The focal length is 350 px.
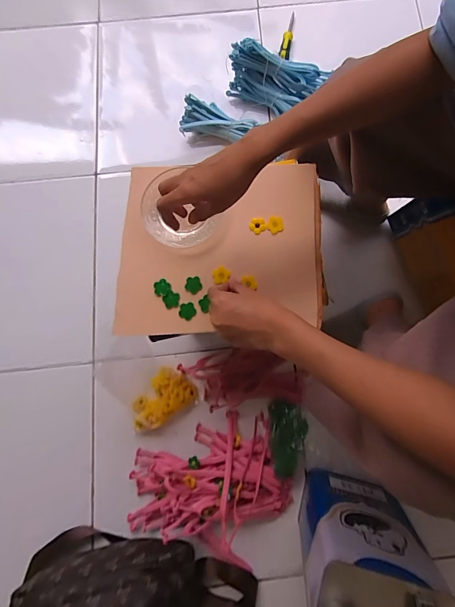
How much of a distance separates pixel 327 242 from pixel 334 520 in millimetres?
459

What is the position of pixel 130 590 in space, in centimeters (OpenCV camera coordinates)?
(-12.7, 39.1, 66.6)

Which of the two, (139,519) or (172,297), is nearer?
(172,297)

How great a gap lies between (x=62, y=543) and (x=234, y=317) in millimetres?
598

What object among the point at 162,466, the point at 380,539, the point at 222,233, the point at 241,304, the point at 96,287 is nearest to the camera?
the point at 241,304

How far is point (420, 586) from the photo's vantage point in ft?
1.639

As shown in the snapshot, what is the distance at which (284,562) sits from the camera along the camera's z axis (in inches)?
29.42

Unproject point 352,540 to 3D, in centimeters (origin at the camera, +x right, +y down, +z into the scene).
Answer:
(17.9, 30.1, 55.1)

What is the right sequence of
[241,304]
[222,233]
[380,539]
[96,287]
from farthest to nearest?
[96,287] → [380,539] → [222,233] → [241,304]

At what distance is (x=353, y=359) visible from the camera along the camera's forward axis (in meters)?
0.342

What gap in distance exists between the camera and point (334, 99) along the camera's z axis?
28.1cm

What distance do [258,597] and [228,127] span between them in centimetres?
86.3

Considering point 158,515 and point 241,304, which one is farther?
point 158,515

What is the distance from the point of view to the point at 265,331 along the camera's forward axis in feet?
1.305

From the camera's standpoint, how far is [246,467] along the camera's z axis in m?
0.710

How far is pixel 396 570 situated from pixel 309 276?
378 millimetres

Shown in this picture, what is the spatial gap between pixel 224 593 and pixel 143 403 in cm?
34.0

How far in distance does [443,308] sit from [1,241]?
0.891m

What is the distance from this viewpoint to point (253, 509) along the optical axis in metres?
0.710

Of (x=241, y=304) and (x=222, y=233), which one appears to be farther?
(x=222, y=233)

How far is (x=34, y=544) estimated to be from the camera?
2.622ft

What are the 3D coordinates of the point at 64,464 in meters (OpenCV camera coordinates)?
(-0.308, 0.284, 0.854)

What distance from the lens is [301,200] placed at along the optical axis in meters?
0.473
